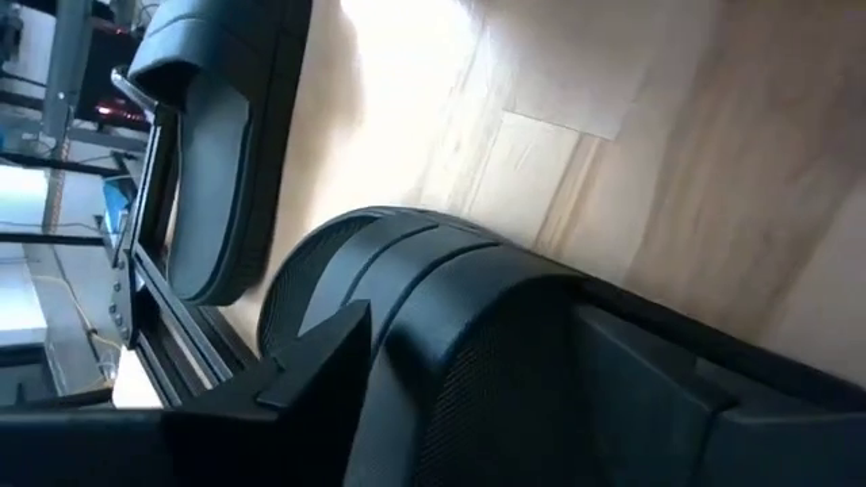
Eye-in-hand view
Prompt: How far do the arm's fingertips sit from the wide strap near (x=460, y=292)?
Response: 1.3 centimeters

